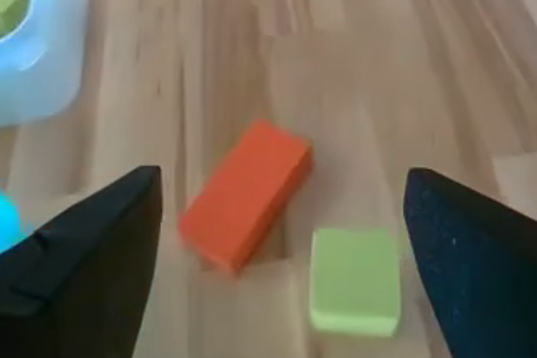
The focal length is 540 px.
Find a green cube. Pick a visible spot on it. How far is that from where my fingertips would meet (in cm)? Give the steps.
Where the fingertips would meet: pixel (294, 195), depth ≈ 11.0 cm
Green cube: pixel (353, 298), depth ≈ 18.1 cm
Ahead = object depth - fingertip depth = 18.1 - 11.0 = 7.1 cm
Right of the fingertips ≈ 2.6 cm
Down from the fingertips ≈ 4.7 cm
Straight-line distance = sqrt(ahead^2 + right^2 + down^2) = sqrt(7.1^2 + 2.6^2 + 4.7^2) = 8.9 cm
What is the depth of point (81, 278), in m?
0.063
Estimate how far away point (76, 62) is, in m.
0.289
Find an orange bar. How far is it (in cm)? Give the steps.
Location: (261, 173)
Opposite edges: (203, 254), (288, 134)
Size in the image = sqrt((288 - 203)^2 + (254 - 134)^2) = 147 px
Physical size ≈ 6.2 cm
Depth = focal length * physical size / size in the image = 540 * 6.2 / 147 = 22.8 cm
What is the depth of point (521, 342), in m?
0.072
